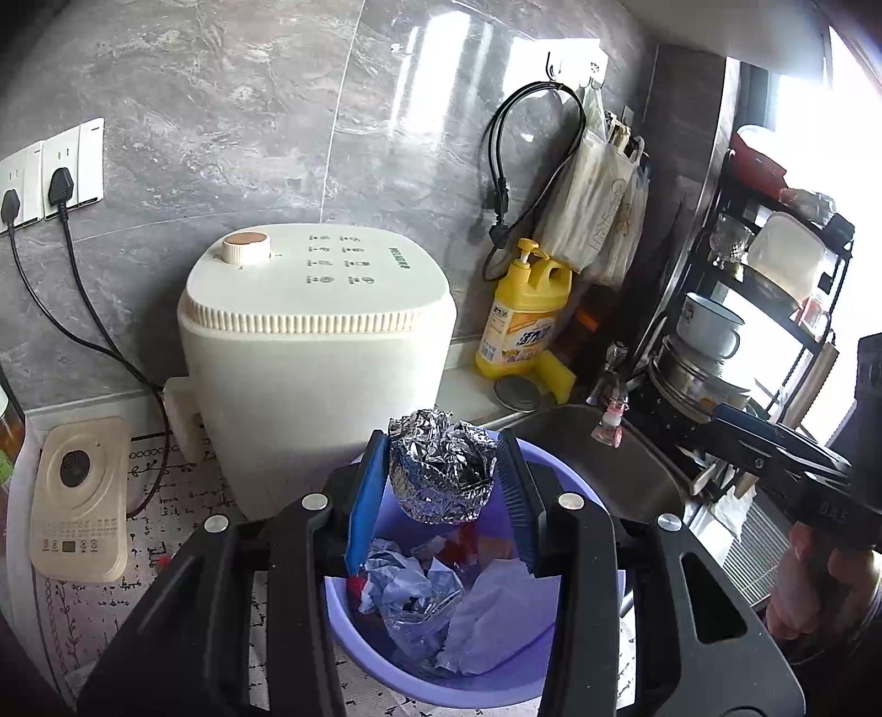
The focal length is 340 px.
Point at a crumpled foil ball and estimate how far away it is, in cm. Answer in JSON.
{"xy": [441, 475], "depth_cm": 11.7}
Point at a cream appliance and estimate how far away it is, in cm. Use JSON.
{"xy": [315, 353], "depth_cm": 17.4}
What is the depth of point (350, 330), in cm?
18.0
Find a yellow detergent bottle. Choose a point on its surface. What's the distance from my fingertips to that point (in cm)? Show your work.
Where the fingertips would meet: pixel (439, 442), depth ≈ 13.1 cm
Yellow detergent bottle: pixel (524, 315), depth ≈ 51.4 cm
Ahead = object depth - fingertip depth = 51.4 - 13.1 = 38.3 cm
Right of the fingertips ≈ 13.1 cm
Down from the fingertips ≈ -9.5 cm
Distance = √(ahead² + right² + down²) = √(38.3² + 13.1² + (-9.5)²) = 41.6 cm
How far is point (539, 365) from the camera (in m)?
0.61
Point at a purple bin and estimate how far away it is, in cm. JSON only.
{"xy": [359, 640], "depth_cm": 11.4}
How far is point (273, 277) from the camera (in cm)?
19.5
